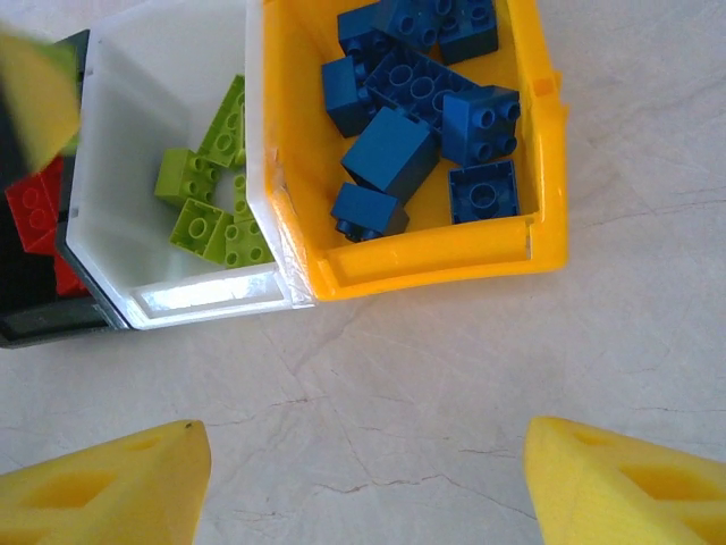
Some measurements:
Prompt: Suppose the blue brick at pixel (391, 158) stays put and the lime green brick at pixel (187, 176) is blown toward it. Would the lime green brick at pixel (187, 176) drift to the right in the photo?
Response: Yes

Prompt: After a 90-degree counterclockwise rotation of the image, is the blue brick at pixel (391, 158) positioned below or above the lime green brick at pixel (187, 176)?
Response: Above

